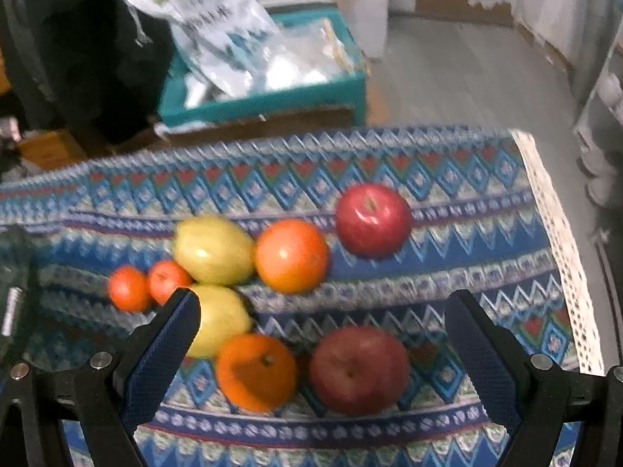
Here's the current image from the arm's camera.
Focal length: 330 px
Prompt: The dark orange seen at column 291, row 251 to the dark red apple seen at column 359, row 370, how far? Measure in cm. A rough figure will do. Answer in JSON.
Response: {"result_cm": 11}

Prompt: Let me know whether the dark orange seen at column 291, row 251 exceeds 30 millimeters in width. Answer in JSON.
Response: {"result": true}

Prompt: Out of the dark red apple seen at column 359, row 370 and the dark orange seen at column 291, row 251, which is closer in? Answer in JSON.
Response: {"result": "dark red apple"}

